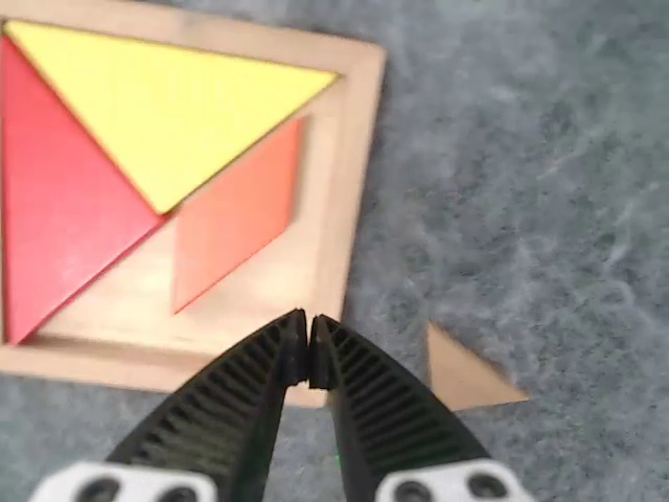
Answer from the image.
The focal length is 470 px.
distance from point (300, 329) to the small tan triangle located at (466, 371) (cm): 7.7
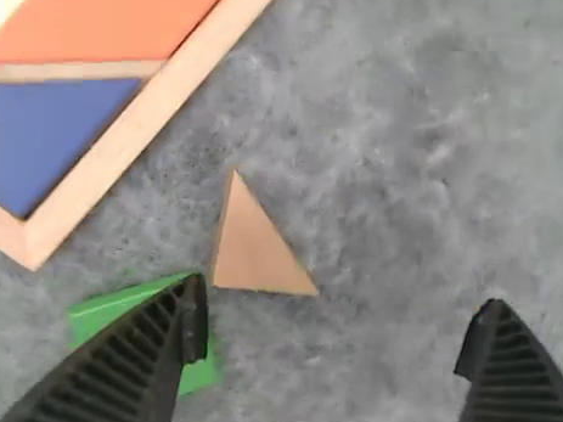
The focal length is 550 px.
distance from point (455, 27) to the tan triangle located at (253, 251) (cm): 9.7
